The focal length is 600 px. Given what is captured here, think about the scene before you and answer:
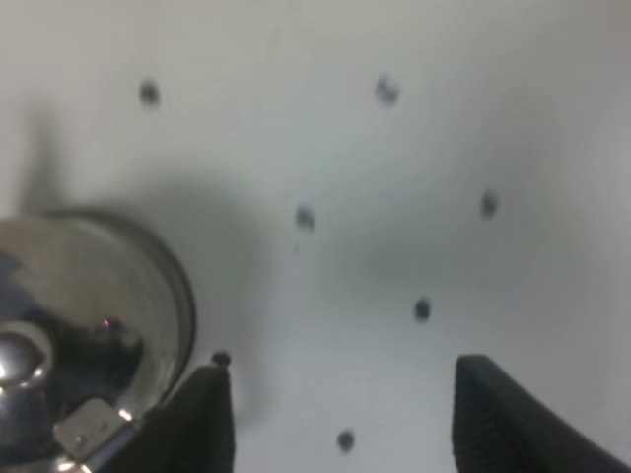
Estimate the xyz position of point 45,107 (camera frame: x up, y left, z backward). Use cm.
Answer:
(5.5, 11.5, -25.6)

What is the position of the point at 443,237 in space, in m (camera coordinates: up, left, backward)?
(0.000, -0.061, -0.294)

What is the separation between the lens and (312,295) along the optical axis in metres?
0.278

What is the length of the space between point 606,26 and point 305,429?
0.848ft

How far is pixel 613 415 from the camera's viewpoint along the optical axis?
0.312 m

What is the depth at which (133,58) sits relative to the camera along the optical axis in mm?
265

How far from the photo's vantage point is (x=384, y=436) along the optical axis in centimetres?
28.3

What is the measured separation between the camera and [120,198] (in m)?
0.261

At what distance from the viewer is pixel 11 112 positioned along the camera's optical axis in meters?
0.253

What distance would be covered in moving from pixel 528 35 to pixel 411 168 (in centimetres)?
9.5

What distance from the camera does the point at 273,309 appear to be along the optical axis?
274 millimetres

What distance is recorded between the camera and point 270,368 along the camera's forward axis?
27.3 centimetres

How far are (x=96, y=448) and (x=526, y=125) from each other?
246mm

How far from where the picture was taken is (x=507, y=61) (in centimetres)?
30.5

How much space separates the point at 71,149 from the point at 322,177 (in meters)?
0.110

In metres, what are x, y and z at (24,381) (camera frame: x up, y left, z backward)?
(-0.039, 0.079, -0.164)

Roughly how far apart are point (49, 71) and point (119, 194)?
2.32 inches

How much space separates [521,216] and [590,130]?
2.39 inches
